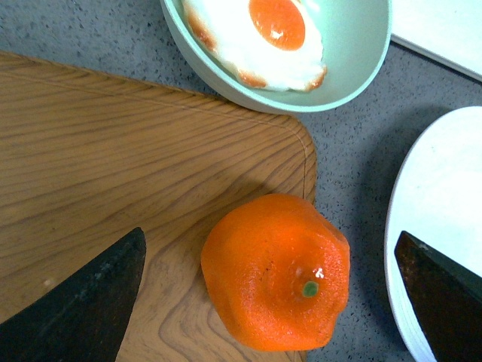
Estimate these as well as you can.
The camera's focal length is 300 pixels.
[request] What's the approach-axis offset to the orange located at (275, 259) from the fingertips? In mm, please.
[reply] 13 mm
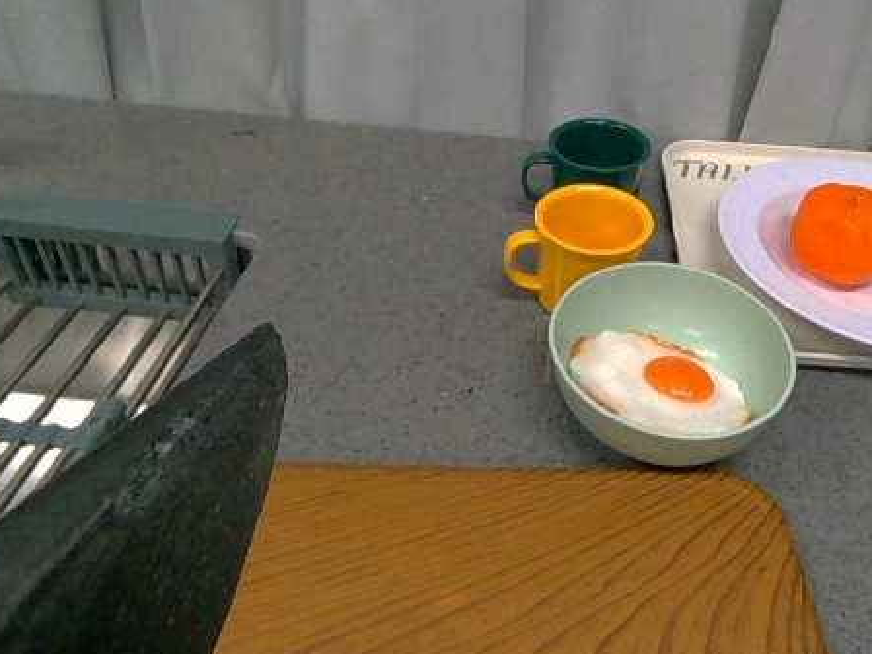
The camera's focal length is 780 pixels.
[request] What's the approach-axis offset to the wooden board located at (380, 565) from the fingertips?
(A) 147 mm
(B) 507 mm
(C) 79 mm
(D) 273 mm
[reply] (A) 147 mm
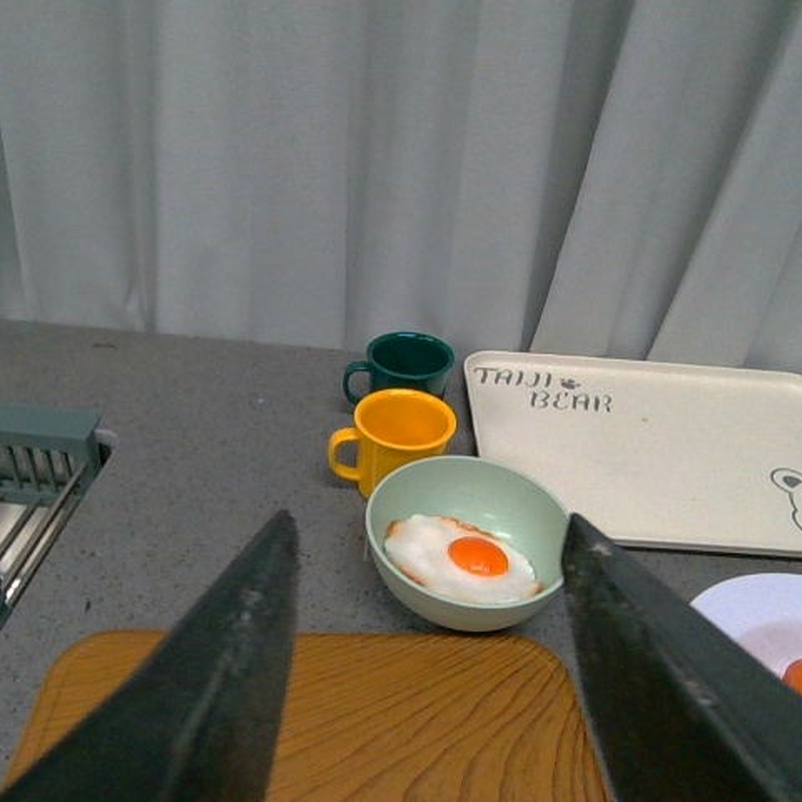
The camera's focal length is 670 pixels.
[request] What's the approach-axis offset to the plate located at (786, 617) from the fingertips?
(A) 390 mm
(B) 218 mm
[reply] (B) 218 mm
